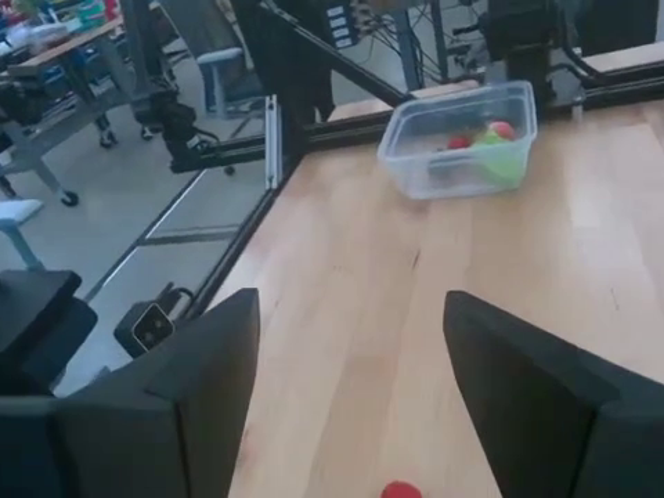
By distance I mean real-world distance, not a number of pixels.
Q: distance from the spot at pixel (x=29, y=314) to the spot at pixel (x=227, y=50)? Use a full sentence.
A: A straight line from the spot at pixel (x=29, y=314) to the spot at pixel (x=227, y=50) would be 192.0 cm long.
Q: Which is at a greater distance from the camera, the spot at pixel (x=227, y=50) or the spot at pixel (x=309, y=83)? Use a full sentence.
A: Comparing the spot at pixel (x=309, y=83) and the spot at pixel (x=227, y=50), the more distant object is the spot at pixel (x=227, y=50).
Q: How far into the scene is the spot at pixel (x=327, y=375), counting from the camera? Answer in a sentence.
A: The camera's distance to the spot at pixel (x=327, y=375) comes out to 39.1 cm.
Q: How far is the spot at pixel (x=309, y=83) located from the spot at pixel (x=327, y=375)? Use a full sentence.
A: Going straight from the spot at pixel (x=309, y=83) to the spot at pixel (x=327, y=375) covers 53.9 cm.
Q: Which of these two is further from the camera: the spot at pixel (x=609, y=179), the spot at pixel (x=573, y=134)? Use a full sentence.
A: Between the spot at pixel (x=609, y=179) and the spot at pixel (x=573, y=134), the more distant from the lens is the spot at pixel (x=573, y=134).
